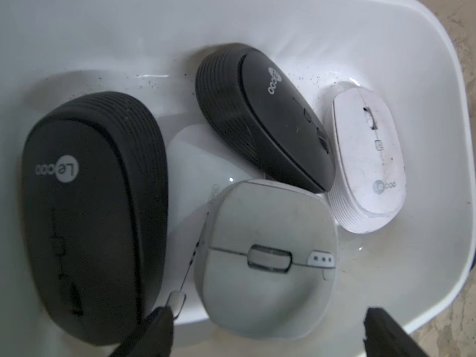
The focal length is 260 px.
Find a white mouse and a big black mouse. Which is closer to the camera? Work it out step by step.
White mouse: pixel (367, 159), depth ≈ 17.3 cm
Big black mouse: pixel (92, 209), depth ≈ 9.0 cm
Comparison: 9.0 < 17.3
Closer: big black mouse
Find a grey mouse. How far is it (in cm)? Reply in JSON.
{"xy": [266, 257], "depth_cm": 10.1}
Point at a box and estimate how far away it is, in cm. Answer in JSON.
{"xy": [73, 7], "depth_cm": 8.7}
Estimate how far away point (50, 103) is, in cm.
11.8
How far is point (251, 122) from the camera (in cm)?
11.5
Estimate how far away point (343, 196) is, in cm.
17.5
